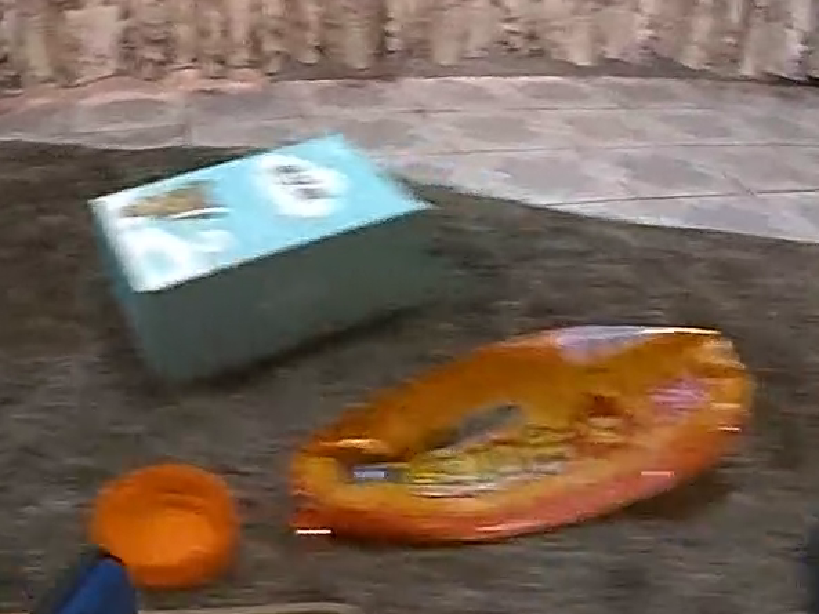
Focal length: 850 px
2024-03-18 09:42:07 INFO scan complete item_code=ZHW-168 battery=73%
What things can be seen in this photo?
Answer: A teal box, a shiny orange packet and a round orange object are on a dark surface, with pale tiles and a patterned curtain-like backdrop behind and a blue gripper tip at the lower left.
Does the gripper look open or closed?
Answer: It looks open
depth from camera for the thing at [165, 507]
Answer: 23.5 centimeters
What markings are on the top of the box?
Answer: White patches and a brownish design
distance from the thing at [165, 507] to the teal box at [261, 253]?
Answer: 9.3 centimeters
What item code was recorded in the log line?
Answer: The item code recorded was ZHW-168.
